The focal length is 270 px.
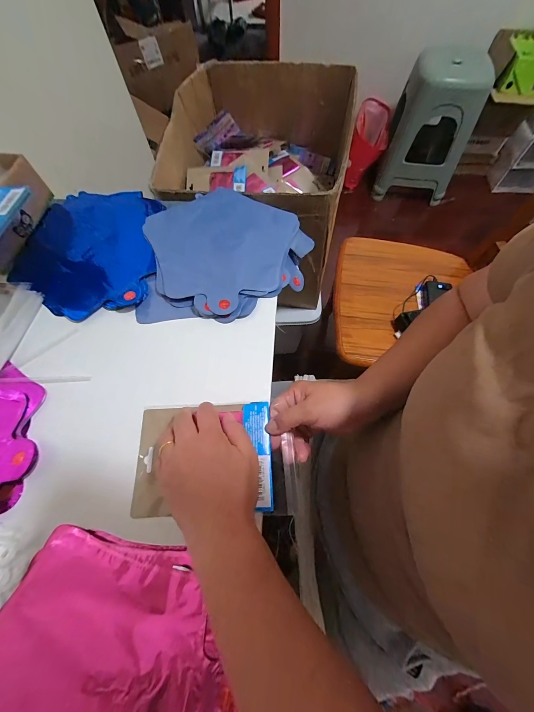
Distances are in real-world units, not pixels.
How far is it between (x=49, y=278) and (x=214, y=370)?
282mm

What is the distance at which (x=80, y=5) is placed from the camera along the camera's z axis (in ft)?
2.458

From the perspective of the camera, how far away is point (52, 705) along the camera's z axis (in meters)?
0.228

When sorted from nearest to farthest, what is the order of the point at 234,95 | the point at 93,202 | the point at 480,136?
the point at 93,202 < the point at 234,95 < the point at 480,136

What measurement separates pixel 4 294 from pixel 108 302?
6.33 inches

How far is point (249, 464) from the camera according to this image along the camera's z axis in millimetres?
245

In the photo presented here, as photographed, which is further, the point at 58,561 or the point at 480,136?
the point at 480,136

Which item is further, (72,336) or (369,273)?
(369,273)

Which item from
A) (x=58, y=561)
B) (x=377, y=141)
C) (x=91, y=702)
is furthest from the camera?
(x=377, y=141)

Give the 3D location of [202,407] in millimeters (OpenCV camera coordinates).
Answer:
(-68, 55, 286)

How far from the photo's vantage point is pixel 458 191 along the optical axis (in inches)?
62.57

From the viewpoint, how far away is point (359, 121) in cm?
127.1

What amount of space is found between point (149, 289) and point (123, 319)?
57 mm

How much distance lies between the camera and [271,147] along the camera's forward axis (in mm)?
730

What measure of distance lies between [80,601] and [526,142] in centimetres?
245.4

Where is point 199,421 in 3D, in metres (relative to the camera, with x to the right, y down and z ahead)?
(-0.066, 0.064, 0.266)

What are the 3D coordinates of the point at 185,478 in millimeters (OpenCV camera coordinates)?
(-68, 103, 228)

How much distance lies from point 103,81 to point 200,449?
1.316m

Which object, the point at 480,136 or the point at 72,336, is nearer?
the point at 72,336

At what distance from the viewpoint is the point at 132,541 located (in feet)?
0.908

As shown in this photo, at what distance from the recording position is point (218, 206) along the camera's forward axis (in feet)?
1.510

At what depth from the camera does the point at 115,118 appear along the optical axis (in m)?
1.018

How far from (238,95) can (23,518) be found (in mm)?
1023
